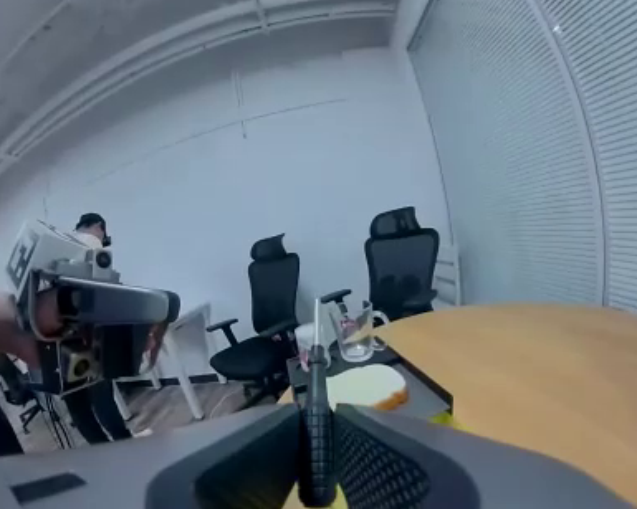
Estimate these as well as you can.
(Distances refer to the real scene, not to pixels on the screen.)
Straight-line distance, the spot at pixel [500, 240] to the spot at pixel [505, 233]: 55 mm.
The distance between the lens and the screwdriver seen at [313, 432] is 90 mm.
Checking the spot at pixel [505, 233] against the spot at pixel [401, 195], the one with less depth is the spot at pixel [505, 233].
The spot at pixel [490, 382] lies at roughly 374 mm from the camera.
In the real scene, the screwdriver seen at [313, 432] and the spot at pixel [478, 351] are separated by 569 mm, point to point.
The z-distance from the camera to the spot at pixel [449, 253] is 1648 mm.
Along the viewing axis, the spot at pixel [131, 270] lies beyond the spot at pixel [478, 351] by 1509 mm.
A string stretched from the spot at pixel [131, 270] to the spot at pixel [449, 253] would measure 2677 mm.
